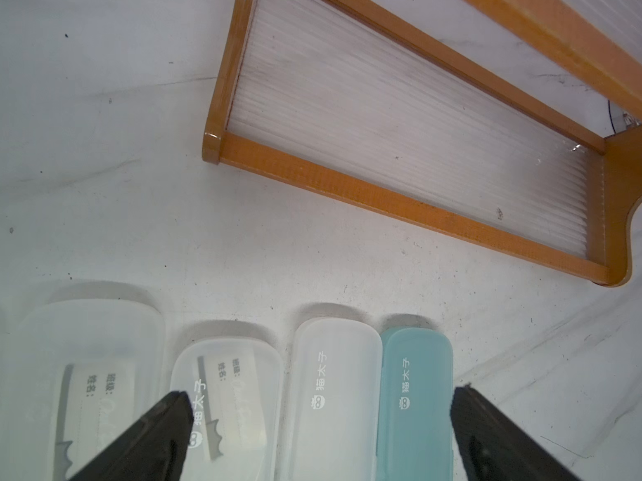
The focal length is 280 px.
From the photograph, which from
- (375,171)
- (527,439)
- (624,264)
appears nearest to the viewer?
(527,439)

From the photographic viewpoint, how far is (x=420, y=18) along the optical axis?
0.32 meters

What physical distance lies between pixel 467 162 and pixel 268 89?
221 mm

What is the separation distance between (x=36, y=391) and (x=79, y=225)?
0.09 metres

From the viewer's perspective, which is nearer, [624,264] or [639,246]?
[624,264]

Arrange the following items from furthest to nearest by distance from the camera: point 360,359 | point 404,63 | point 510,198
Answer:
1. point 510,198
2. point 404,63
3. point 360,359

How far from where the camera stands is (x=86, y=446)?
0.16 meters

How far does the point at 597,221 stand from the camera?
383mm

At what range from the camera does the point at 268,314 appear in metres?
0.22

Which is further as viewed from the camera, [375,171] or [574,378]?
[574,378]

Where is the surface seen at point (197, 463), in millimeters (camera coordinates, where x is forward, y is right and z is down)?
(184, -84, 142)

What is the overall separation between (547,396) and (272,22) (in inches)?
18.34

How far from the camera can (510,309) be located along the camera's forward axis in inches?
12.60

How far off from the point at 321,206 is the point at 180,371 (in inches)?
6.19

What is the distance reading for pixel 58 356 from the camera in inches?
6.37

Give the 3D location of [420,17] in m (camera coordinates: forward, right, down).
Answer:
(0.317, 0.110, -0.234)

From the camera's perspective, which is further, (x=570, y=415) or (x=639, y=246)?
(x=639, y=246)

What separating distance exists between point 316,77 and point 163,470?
265mm

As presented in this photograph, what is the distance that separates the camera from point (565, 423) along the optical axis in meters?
0.33

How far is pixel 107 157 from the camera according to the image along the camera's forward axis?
184mm

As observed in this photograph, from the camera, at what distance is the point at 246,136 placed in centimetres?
21.8

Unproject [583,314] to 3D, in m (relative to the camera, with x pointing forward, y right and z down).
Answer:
(0.373, 0.340, 0.090)

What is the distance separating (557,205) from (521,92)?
13.7 centimetres
